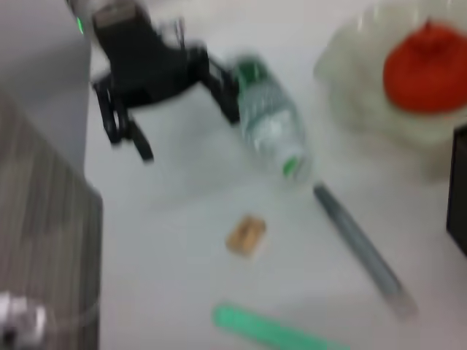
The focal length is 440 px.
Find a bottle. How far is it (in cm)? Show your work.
Pixel: (271, 127)
Edge pixels: (241, 130), (296, 108)
Size in the image = sqrt((296 - 241)^2 + (130 - 108)^2) = 59 px
Actual size ≈ 5.5 cm
Distance from the camera = focal length * actual size / size in the image = 440 * 5.5 / 59 = 41.0 cm
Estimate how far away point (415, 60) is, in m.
0.39
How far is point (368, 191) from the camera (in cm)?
37.5
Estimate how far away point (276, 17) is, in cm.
63.2
